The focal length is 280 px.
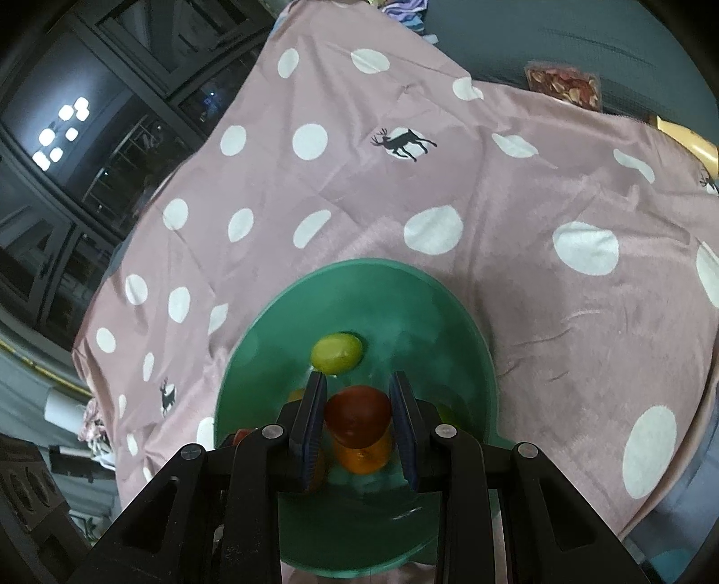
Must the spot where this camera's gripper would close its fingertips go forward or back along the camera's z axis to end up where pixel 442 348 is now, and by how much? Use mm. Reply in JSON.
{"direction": "forward", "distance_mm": 63}

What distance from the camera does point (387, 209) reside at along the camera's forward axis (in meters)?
0.326

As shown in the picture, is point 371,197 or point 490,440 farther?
point 371,197

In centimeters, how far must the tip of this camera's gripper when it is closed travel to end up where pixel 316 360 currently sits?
11.2

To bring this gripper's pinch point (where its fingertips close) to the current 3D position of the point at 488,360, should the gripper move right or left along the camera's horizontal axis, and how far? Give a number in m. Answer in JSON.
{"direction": "right", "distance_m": 0.058}

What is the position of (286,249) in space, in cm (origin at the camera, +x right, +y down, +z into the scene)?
(-10.5, -8.7, 39.0)

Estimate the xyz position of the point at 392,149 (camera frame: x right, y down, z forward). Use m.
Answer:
(0.052, -0.243, 0.372)

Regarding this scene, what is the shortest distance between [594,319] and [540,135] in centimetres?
29.7

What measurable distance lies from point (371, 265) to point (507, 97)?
16.94 inches

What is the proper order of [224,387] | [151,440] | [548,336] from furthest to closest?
[151,440], [224,387], [548,336]

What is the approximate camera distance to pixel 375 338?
0.783ft

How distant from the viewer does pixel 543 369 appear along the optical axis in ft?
0.534

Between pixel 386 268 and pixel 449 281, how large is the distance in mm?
89

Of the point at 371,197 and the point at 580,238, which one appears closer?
the point at 580,238

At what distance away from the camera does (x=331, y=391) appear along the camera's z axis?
0.786ft

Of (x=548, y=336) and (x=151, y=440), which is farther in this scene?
(x=151, y=440)

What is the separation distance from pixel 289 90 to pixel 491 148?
384 millimetres

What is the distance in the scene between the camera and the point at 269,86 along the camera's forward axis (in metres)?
0.404

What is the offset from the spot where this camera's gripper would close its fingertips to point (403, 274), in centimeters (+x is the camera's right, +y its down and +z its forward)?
(2.7, -5.7, 4.0)

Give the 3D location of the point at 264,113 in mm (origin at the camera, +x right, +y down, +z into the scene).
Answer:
(-185, -384, 425)

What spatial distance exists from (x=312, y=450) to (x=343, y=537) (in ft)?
0.407

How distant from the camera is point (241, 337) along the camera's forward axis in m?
0.222

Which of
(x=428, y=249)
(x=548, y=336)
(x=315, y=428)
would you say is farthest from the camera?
(x=428, y=249)

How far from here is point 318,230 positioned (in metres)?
0.369

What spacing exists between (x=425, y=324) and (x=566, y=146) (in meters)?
0.334

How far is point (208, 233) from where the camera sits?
48.0 cm

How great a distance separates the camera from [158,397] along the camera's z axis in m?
0.420
